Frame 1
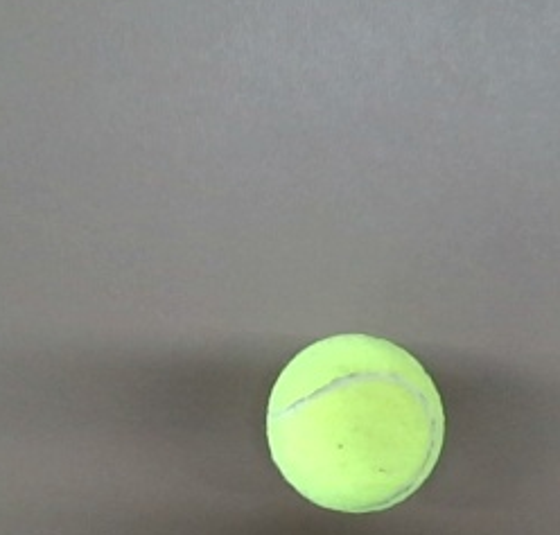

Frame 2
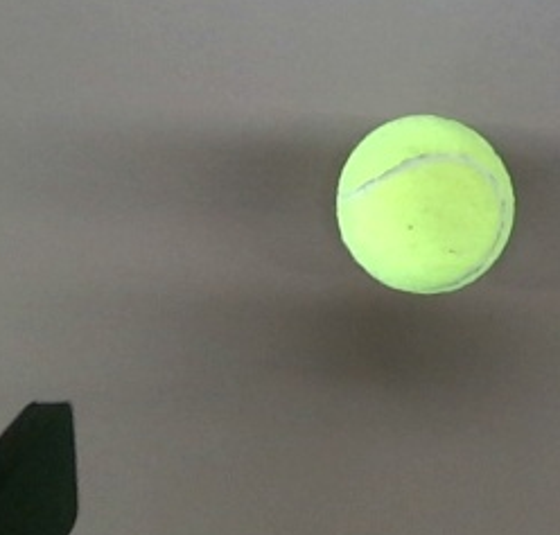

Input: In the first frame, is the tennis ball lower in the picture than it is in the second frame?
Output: yes
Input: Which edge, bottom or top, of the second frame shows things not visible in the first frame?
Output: bottom
